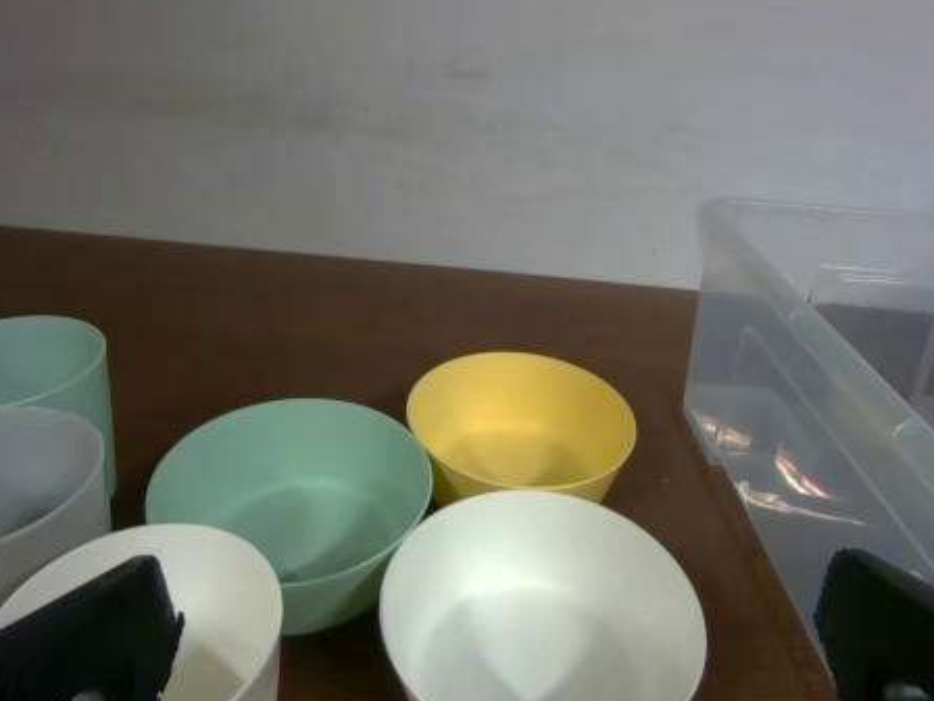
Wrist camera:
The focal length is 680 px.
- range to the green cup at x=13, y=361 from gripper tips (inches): 12.3
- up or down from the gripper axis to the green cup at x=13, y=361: down
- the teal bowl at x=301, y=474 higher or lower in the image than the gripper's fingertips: higher
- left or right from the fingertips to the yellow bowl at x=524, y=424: right
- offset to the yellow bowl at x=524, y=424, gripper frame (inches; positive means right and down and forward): 0.5, 5.8, 10.9
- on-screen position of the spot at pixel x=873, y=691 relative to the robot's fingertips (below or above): below
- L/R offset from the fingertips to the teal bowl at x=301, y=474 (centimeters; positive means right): -10.4
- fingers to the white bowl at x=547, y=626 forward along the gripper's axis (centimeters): 13.5
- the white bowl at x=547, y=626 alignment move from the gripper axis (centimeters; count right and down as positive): 1.8, 15.9
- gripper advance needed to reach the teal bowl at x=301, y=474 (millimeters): 213
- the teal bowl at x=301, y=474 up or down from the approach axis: down
